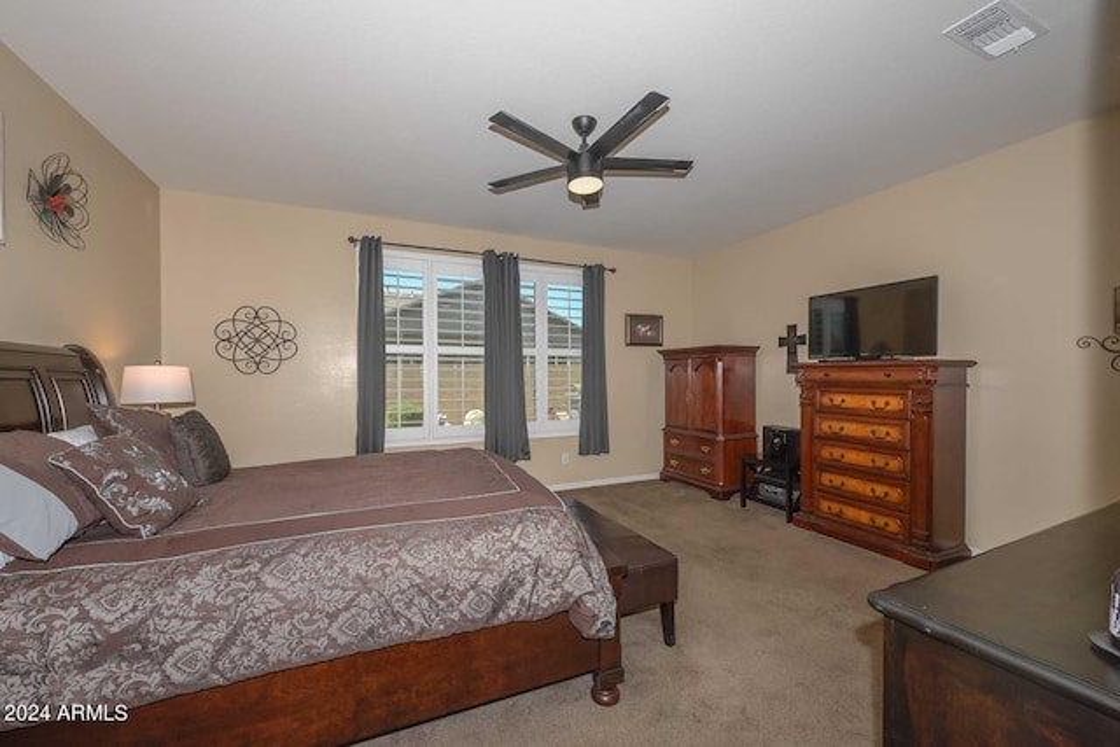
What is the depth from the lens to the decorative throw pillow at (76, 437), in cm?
194.5
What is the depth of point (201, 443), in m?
2.398
